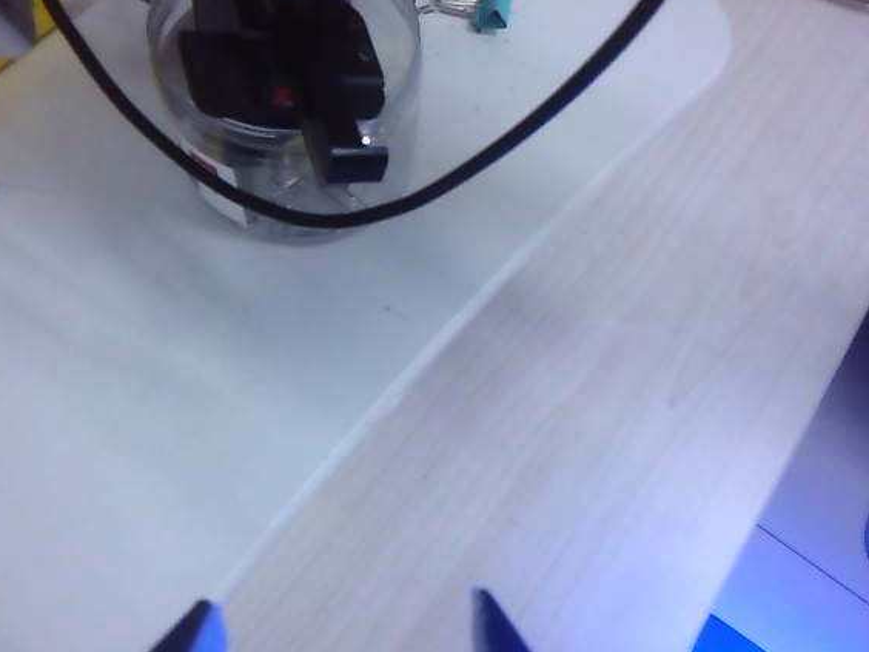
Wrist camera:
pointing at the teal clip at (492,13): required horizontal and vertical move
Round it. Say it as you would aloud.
right: two inches and up: two inches
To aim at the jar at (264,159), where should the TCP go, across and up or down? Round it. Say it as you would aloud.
left: two inches and up: one inch
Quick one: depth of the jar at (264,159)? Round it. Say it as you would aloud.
ten inches
